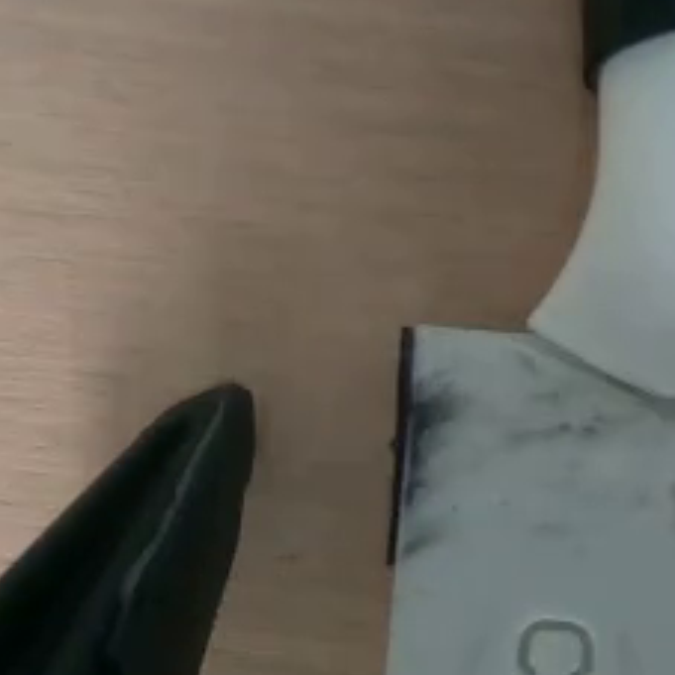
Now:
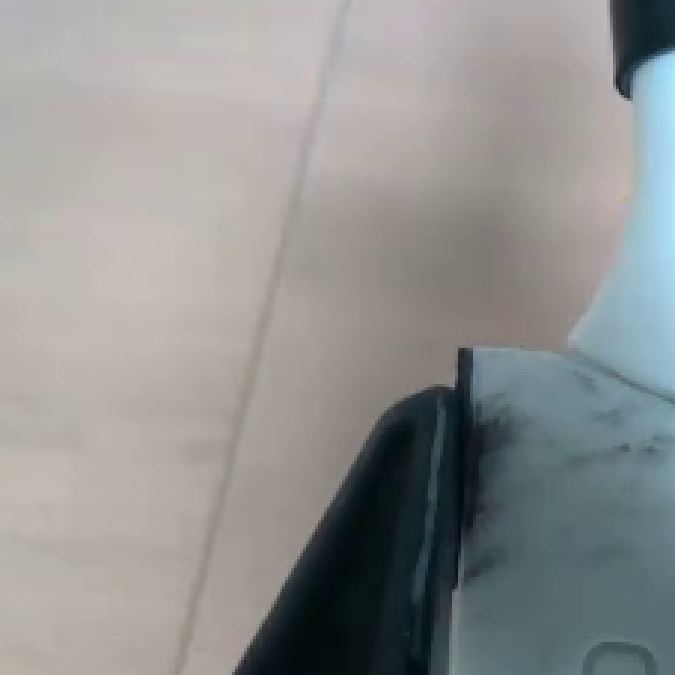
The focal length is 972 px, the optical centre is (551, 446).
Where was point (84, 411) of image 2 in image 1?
out of view
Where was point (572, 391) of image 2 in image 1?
moved
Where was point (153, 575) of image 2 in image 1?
out of view
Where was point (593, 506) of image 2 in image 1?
moved
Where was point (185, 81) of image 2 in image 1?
out of view
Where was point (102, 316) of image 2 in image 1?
out of view
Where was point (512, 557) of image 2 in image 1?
moved
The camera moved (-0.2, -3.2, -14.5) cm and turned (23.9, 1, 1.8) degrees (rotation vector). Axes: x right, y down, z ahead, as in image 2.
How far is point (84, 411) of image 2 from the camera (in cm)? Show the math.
Match in image 1: out of view, so can't triangulate
Estimated depth ≈ 33.2 cm
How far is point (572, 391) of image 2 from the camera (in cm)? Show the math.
Match in image 1: it moved, so can't triangulate
Estimated depth ≈ 12.6 cm
